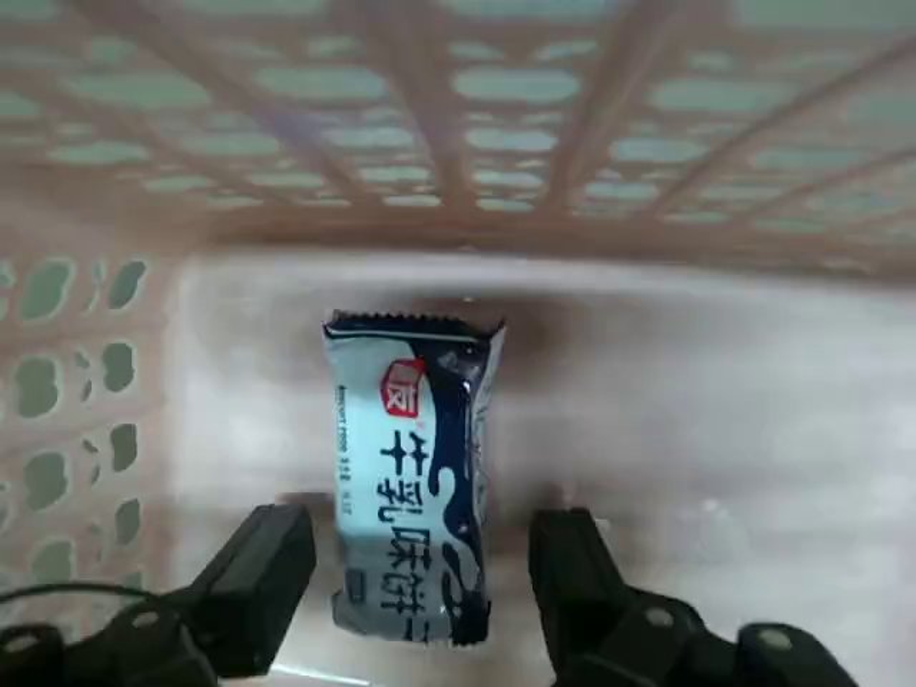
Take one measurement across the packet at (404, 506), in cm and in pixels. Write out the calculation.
Real size ≈ 8.8 cm
Opposite edges: (398, 638), (415, 317)
Size in pixels = √((415 - 398)² + (638 - 317)²) = 321 px
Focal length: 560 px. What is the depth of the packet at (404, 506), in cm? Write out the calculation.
Distance = focal length · real size / size in pixels = 560 · 8.8 / 321 = 15.4 cm
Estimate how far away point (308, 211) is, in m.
0.139
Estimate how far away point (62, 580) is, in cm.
13.4
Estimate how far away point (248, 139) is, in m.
0.084
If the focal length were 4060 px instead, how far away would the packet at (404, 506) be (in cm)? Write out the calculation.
Distance = focal length · real size / size in pixels = 4060 · 8.8 / 321 = 111.3 cm
